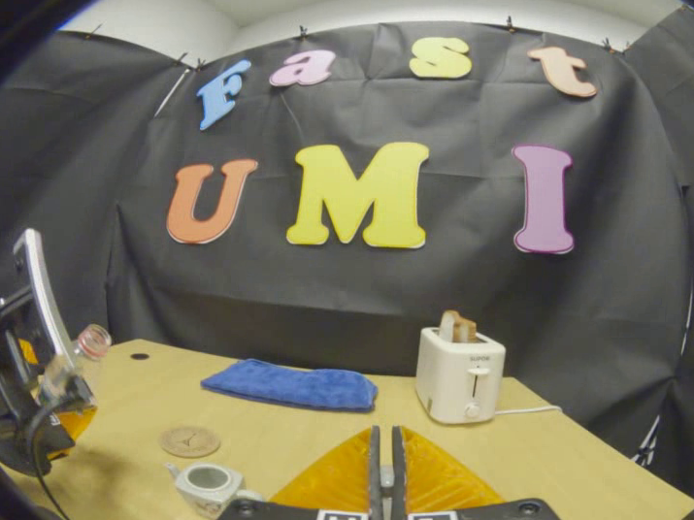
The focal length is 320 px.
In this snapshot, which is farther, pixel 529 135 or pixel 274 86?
pixel 274 86

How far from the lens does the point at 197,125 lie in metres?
0.919

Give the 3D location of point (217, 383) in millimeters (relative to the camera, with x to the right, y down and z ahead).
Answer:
(-282, 282, 592)

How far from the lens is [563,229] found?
0.620 meters

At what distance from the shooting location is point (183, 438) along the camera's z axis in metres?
0.360

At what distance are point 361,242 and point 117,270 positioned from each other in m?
0.804

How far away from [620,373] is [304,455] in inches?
29.51

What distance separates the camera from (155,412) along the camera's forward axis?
1.409 ft

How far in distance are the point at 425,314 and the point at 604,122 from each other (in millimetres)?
777

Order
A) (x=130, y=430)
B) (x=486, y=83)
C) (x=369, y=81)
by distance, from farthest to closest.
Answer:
(x=369, y=81) > (x=486, y=83) > (x=130, y=430)

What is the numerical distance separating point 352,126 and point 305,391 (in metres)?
0.767

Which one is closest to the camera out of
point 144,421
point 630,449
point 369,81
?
point 144,421

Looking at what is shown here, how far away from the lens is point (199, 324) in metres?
0.873

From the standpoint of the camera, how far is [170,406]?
18.62 inches

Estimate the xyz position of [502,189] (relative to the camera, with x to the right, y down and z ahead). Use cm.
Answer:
(35.8, -20.3, 68.2)

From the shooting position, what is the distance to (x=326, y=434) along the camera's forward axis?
0.439 m

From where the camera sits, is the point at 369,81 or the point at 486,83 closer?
the point at 486,83

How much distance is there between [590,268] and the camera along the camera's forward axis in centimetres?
60.1

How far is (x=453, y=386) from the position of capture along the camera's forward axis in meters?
0.464

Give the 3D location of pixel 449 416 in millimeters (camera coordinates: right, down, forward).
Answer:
(173, 297, 460)

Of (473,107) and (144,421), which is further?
(473,107)

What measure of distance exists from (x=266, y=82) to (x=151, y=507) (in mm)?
1242

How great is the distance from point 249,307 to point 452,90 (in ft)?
2.913
